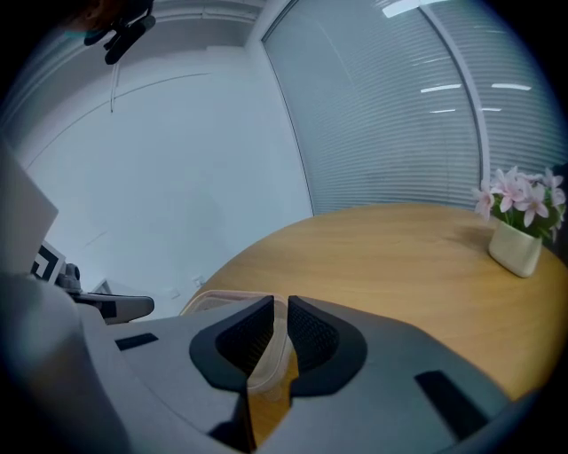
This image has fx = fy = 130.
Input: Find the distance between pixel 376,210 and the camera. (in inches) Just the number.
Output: 17.0
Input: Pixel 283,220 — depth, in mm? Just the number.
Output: 1196
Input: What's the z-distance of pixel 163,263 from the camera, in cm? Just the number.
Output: 76.8
